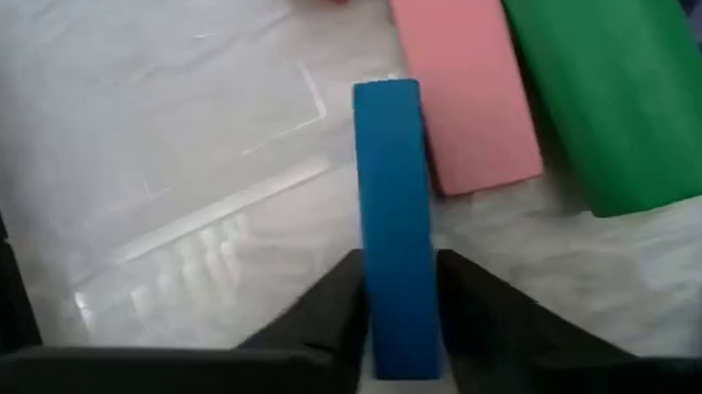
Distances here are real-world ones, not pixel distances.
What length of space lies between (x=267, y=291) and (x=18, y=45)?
11.5cm

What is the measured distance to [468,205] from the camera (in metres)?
0.11

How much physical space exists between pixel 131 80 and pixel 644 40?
0.442 ft

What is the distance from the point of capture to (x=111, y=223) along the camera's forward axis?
126 mm

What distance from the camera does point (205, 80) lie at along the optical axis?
0.12 meters

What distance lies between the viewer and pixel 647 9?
0.08 meters

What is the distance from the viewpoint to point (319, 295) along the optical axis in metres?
0.08

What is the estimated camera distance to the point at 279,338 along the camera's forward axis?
6.2cm

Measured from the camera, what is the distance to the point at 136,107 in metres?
0.13

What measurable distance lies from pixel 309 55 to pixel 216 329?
0.277 ft

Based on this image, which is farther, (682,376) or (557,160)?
(557,160)

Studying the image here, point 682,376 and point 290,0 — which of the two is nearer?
point 682,376

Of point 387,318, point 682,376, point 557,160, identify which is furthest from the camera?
point 557,160

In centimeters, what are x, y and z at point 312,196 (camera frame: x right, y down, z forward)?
(-1.1, 0.0, 11.7)

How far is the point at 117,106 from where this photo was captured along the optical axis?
5.00 inches

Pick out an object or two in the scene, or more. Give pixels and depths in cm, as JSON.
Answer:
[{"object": "pink block", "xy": [462, 75], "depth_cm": 9.8}, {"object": "blue block", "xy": [394, 221], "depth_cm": 8.0}, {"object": "green block", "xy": [613, 81], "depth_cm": 8.6}, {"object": "desk", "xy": [143, 132], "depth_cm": 12.5}]

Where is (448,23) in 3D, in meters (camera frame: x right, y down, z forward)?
(0.023, -0.042, 0.099)

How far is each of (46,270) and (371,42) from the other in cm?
12.3
